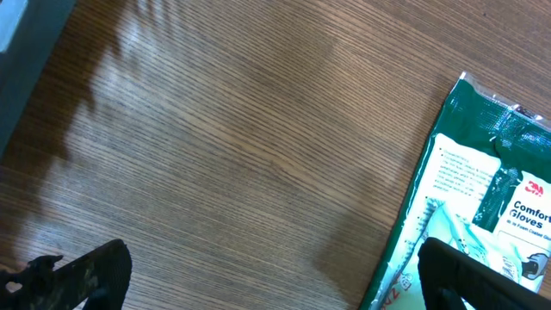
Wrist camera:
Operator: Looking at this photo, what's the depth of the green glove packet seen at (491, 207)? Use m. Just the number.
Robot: 0.201
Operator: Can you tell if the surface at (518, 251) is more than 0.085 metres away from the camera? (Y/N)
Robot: Y
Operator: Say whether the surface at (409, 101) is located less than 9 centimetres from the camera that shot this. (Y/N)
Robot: N
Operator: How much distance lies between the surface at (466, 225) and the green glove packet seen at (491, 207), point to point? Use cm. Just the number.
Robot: 2.4
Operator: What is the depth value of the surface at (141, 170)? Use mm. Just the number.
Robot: 178
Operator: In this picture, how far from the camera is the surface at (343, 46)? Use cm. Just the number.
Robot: 19.3
